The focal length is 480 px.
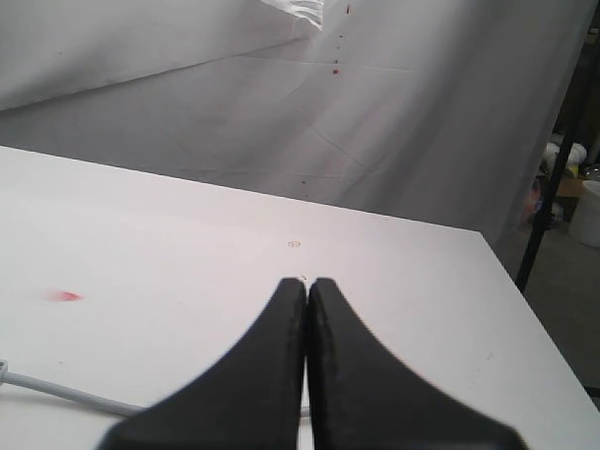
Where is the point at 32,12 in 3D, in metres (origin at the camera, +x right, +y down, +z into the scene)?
(-0.481, -0.382, 0.863)

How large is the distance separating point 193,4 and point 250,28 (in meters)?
0.111

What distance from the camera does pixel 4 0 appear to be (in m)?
0.849

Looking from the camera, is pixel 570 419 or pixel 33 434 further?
pixel 570 419

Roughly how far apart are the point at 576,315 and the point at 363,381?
7.124 feet

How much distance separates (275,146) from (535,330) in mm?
649

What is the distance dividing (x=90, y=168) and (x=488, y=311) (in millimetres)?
539

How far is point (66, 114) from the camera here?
37.70 inches

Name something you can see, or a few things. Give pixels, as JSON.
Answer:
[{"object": "grey cord", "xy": [56, 388]}, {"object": "black stand", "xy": [568, 135]}]

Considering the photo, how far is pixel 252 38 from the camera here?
92.2 cm

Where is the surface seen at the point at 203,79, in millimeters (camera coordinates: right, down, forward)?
(-190, -288, 949)

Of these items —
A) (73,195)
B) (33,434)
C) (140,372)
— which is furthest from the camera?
(73,195)

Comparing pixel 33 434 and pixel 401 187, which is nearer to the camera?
pixel 33 434

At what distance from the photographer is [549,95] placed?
1.040 metres

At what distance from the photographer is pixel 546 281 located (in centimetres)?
213.7

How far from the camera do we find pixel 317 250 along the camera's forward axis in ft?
1.922

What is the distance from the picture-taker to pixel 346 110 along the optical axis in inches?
39.57

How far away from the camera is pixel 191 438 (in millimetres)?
53
